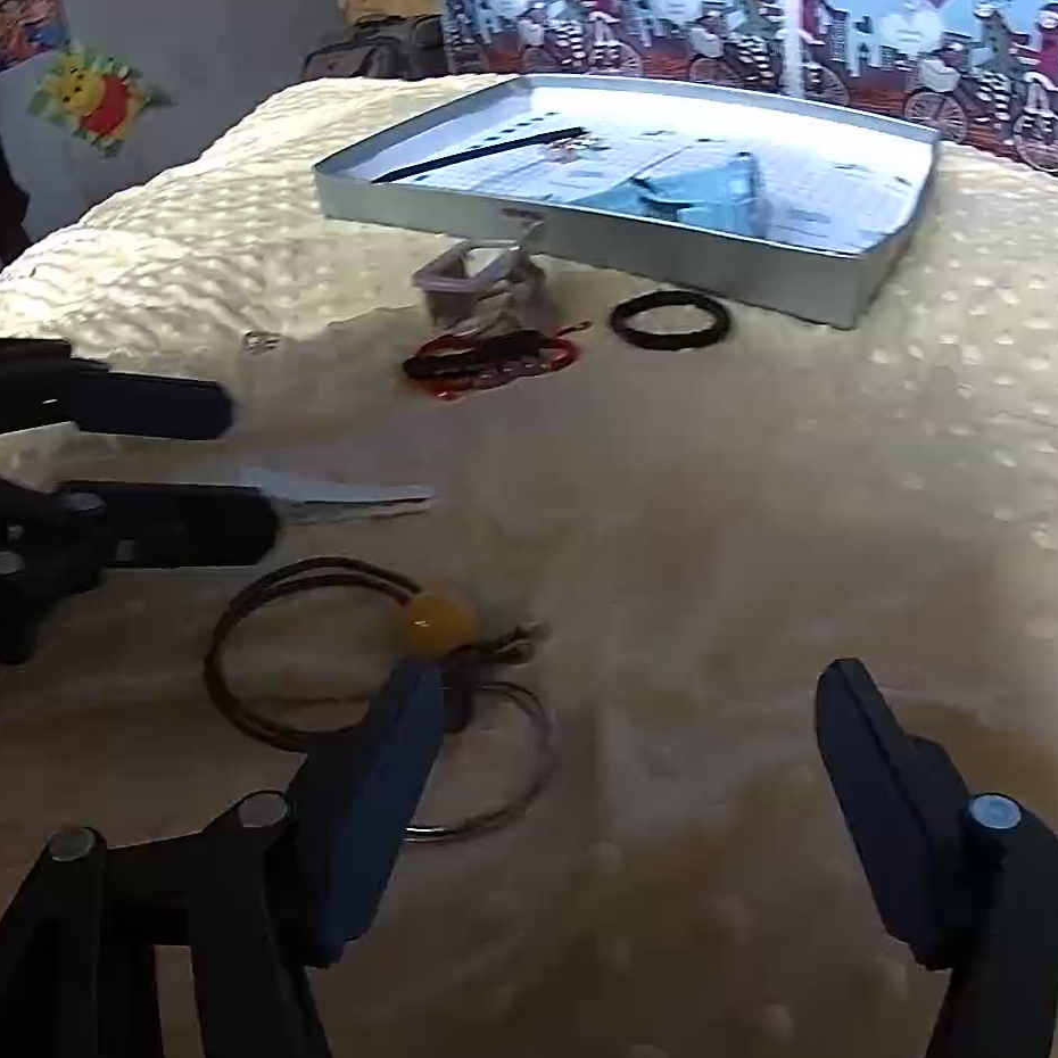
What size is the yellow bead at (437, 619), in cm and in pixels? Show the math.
True size ≈ 1.6 cm
Edge pixels: (424, 589), (452, 652)
Size in pixels = sqrt((452 - 424)^2 + (652 - 589)^2) = 69 px
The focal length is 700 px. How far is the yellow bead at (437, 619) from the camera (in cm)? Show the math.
Distance = focal length * true size / size in pixels = 700 * 1.6 / 69 = 16.2 cm
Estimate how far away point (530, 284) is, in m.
0.283
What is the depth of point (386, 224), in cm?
37.3
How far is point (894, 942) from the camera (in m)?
0.101
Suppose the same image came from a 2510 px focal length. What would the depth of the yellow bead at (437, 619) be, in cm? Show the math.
Distance = focal length * true size / size in pixels = 2510 * 1.6 / 69 = 58.2 cm
